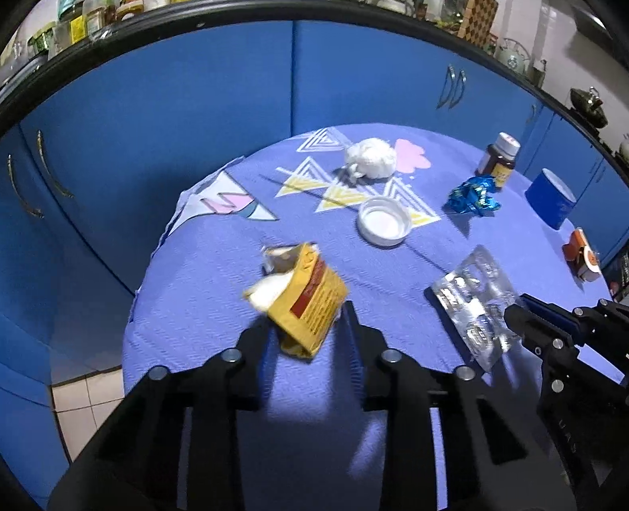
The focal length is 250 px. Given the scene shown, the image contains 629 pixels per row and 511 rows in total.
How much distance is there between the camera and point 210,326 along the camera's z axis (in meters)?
0.125

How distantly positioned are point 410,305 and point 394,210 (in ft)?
0.245

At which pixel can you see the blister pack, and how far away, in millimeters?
[468, 299], 136 millimeters

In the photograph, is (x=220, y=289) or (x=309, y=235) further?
(x=309, y=235)

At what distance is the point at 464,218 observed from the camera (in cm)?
20.0

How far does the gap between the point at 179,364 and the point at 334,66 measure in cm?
37.5

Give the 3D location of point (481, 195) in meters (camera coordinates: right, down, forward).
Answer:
(0.154, -0.055, 0.183)

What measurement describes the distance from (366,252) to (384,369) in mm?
100

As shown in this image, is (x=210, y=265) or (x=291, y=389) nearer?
(x=291, y=389)

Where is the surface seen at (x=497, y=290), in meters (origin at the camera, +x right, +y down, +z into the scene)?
(0.120, 0.023, 0.128)

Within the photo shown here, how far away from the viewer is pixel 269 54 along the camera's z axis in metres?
0.221

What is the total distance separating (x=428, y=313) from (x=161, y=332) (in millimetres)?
162

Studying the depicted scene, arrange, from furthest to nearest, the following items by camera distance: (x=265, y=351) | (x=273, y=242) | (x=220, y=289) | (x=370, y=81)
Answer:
(x=370, y=81), (x=273, y=242), (x=220, y=289), (x=265, y=351)

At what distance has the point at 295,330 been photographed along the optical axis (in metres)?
0.099

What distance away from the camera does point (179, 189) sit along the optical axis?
30.2 cm

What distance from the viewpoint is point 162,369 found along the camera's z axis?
65 mm

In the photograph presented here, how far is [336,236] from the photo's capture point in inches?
6.79

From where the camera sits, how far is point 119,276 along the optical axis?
33.8 centimetres

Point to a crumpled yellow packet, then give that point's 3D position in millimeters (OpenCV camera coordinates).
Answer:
(309, 291), at (-2, 15, 106)
